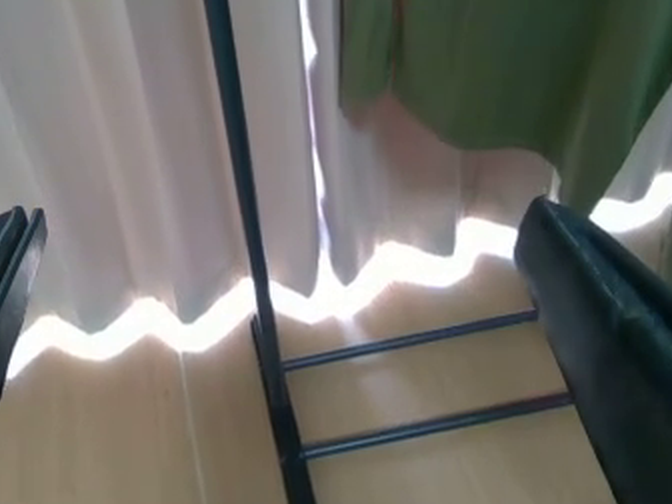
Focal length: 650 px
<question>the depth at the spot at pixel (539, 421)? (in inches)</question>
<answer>37.9 inches or so.</answer>
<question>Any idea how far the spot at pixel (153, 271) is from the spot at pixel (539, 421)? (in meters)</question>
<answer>About 0.612 meters apart.</answer>
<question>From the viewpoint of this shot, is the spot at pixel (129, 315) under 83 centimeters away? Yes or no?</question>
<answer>no</answer>
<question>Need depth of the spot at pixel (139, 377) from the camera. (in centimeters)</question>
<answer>That's 101.8 centimeters.</answer>
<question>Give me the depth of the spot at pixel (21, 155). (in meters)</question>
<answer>0.809 meters, roughly.</answer>
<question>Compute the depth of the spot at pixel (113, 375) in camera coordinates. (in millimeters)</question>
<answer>The depth is 1022 millimeters.</answer>
